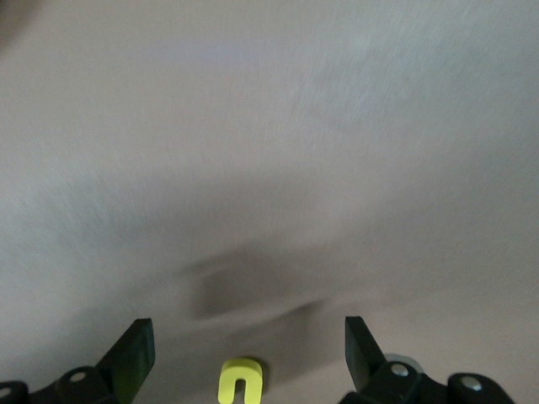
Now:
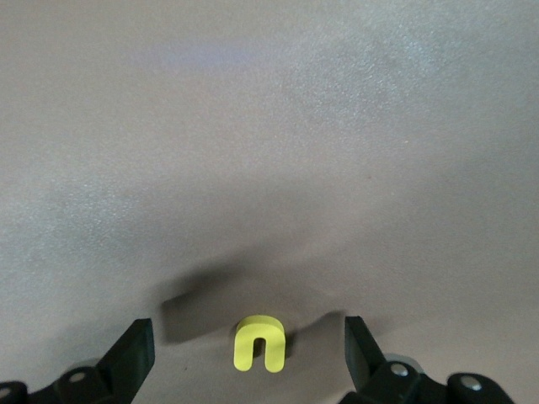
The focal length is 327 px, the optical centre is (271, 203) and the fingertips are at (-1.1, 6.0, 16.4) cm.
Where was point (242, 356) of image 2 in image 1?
[225, 391]
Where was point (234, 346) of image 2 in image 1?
[219, 382]
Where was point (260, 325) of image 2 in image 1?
[242, 368]
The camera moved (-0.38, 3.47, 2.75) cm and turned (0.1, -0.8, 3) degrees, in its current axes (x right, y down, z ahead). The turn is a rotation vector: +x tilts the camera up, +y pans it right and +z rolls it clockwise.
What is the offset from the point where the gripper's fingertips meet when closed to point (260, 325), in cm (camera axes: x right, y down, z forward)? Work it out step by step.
Match in image 1: (242, 368)
Lens distortion: small
With the camera's turn undone = (242, 368) rotated by (-0.1, 0.8, -3) degrees = (255, 370)
Shift in y = 370 - 325 = 45 px
Pixels from centre = 370 - 203 = 167 px
Depth = (focal length * move down - pixels from centre * move ahead) / shift = (327 * 3.47 - 167 * 2.75) / 45 = (1134.69 - 459.25) / 45 = 675.44 / 45 = 15.0 cm
Right of the camera = (x - centre x) * depth / focal length = (260 - 271) * 15.0 / 327 = -0.5 cm
Down from the camera = (y - centre y) * depth / focal length = (325 - 203) * 15.0 / 327 = 5.6 cm
From the fingertips = (right, down, depth) - fingertips = (-0.5, 5.6, 15.0) - (-1.1, 6.0, 16.4) = (0.6, -0.4, -1.4) cm
Would the fingertips close on that exact spot? yes
